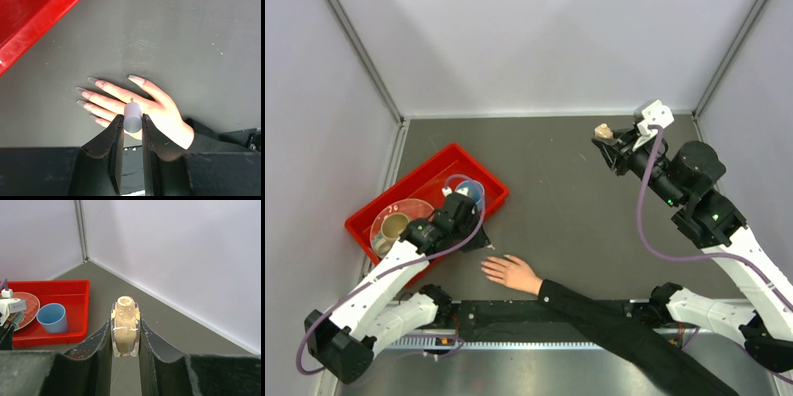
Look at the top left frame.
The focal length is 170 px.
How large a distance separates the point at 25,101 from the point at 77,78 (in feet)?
0.239

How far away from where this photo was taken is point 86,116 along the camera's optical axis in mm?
258

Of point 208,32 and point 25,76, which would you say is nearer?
point 25,76

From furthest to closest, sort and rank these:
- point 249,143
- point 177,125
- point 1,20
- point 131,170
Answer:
1. point 249,143
2. point 131,170
3. point 177,125
4. point 1,20

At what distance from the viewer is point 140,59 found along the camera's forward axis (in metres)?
0.250

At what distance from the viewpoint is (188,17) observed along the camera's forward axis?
249 mm

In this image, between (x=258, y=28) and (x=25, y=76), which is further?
(x=258, y=28)

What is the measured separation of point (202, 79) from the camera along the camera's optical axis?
0.305 m

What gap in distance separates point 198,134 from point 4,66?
0.285 meters

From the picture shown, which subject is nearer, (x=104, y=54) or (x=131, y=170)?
(x=104, y=54)

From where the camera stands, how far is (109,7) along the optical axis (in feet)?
0.684

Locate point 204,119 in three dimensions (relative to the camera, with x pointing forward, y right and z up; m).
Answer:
(0.349, 0.153, -0.043)

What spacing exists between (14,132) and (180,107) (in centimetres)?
26.5

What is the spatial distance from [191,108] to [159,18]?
0.575ft

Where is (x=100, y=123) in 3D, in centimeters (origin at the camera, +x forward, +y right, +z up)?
(25.9, -4.5, -3.9)

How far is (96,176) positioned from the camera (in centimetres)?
5.0

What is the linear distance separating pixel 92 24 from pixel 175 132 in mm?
204

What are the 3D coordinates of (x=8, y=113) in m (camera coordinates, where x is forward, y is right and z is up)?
(0.220, -0.159, -0.021)

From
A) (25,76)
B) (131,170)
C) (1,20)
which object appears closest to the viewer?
(1,20)

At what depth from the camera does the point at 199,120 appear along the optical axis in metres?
0.346

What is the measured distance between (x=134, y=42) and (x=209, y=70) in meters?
0.153

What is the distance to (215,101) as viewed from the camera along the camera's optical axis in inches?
13.35

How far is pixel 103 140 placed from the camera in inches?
3.54
